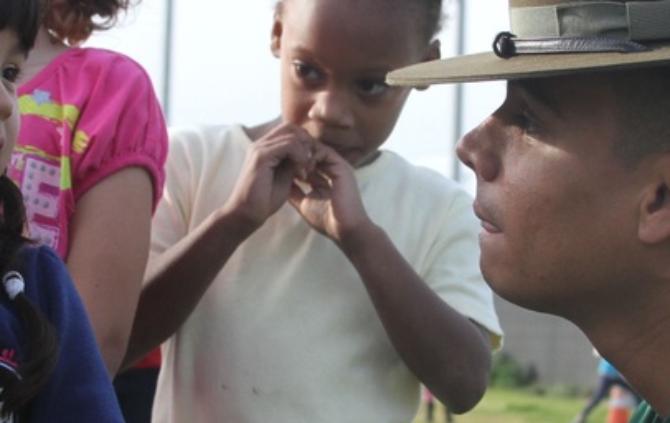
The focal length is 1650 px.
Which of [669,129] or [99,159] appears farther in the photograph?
[99,159]

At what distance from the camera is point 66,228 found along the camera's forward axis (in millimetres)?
2862

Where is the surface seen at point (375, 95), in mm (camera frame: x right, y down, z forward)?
(79, -227, 3242)

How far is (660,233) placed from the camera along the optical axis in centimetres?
192

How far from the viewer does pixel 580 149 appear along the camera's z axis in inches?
77.1

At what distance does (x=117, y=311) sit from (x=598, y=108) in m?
1.15

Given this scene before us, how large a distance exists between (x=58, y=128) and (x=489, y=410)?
82.2 ft

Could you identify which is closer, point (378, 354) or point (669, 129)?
point (669, 129)

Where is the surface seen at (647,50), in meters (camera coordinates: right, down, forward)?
(0.36, -0.18, 1.89)

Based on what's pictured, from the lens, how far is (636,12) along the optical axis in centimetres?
191

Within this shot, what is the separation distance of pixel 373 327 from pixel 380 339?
0.03m

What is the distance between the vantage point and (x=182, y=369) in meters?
3.24

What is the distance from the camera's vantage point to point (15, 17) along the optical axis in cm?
236

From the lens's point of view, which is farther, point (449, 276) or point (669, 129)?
point (449, 276)

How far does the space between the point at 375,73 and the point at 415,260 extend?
0.38 meters

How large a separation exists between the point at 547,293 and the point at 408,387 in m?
1.24

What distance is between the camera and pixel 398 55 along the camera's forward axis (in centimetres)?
320

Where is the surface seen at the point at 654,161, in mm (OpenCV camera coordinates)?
(371, -58, 1911)

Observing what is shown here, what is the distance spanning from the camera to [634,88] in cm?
192

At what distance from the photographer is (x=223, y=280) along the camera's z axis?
3.24 metres

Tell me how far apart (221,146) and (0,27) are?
41.7 inches
